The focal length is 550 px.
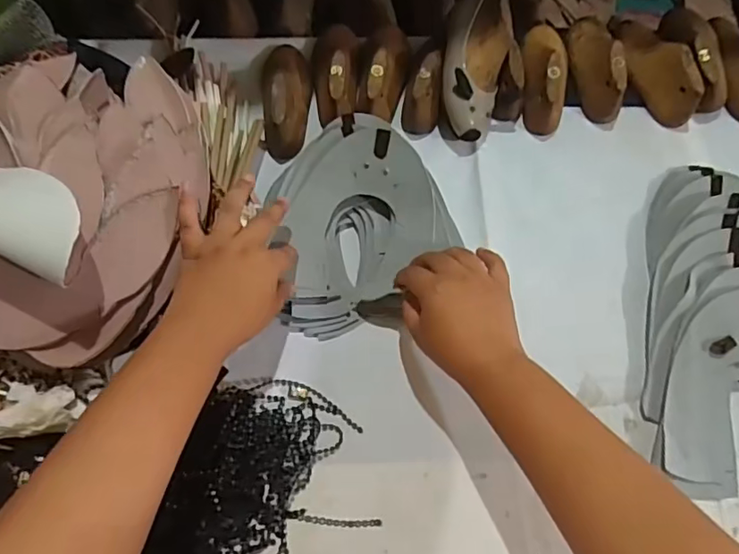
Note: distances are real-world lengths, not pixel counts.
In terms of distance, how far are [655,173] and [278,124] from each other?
383 mm

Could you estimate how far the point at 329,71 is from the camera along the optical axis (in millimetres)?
543

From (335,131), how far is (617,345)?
32.3 centimetres

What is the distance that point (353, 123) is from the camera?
20.11 inches

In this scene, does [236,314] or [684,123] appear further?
[684,123]

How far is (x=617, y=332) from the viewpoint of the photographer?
1.658 ft

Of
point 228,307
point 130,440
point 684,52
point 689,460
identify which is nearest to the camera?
point 130,440

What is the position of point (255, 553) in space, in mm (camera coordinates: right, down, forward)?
(-87, 209, 414)

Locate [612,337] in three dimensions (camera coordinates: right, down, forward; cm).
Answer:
(22.1, 5.5, 50.4)

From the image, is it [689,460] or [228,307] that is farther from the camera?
[689,460]

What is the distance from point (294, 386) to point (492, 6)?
0.413 meters

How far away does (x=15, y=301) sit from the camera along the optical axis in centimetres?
39.8

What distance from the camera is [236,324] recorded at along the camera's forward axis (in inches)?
14.75

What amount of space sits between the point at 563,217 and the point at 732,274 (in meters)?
0.153

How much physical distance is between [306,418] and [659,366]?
1.006 ft

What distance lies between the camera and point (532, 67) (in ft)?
1.912

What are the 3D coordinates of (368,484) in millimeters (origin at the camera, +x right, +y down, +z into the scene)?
(-1, 167, 442)

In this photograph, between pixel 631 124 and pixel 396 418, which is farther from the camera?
pixel 631 124

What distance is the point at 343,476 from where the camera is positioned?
443mm

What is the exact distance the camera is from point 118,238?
406 mm

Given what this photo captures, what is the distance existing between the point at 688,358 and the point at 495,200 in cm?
22.1

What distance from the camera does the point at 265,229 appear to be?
16.66 inches

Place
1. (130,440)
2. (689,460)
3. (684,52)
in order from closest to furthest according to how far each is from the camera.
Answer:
(130,440), (689,460), (684,52)
